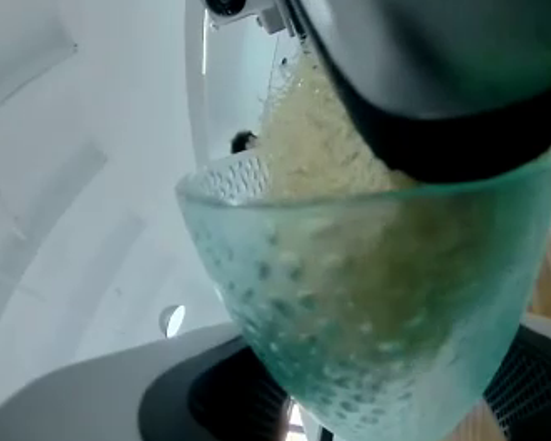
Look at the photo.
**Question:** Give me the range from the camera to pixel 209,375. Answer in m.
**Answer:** 0.05 metres

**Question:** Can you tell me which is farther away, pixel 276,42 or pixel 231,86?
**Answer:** pixel 231,86

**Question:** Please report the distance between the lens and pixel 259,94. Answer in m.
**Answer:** 3.78 metres

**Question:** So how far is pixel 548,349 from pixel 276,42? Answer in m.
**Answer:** 3.88 metres

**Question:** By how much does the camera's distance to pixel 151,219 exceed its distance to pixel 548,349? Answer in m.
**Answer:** 3.82 metres

